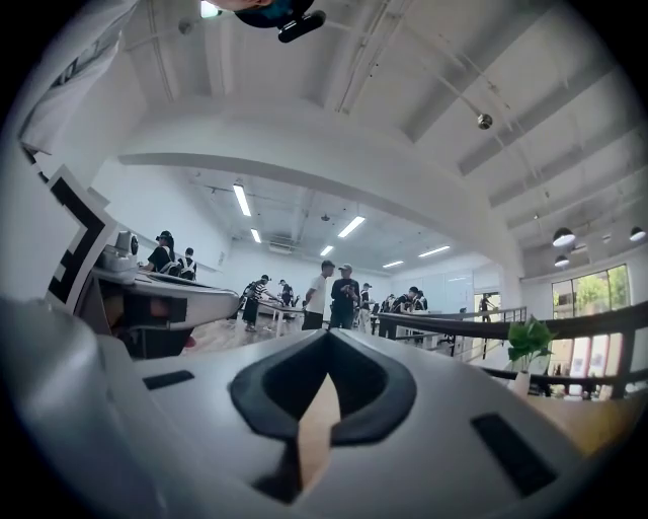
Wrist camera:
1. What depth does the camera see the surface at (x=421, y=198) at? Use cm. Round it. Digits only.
170
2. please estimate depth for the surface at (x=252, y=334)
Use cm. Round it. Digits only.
323
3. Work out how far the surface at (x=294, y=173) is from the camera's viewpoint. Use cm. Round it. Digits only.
135
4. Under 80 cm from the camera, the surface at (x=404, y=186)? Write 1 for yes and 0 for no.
0
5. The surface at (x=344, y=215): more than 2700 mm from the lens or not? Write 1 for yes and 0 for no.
1
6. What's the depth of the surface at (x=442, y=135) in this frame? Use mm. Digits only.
1772
